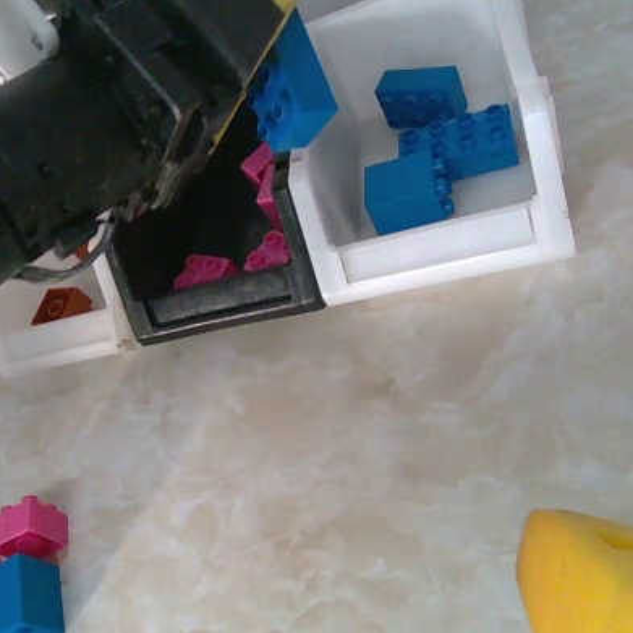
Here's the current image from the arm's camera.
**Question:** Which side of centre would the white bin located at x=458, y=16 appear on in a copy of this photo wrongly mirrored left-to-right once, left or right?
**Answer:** left

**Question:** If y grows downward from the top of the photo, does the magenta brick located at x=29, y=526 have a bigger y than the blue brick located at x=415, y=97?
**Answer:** yes

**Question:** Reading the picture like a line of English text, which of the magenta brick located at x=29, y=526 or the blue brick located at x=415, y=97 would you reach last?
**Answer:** the blue brick

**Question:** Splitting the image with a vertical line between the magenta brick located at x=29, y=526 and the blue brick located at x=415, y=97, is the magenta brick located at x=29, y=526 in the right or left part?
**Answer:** left

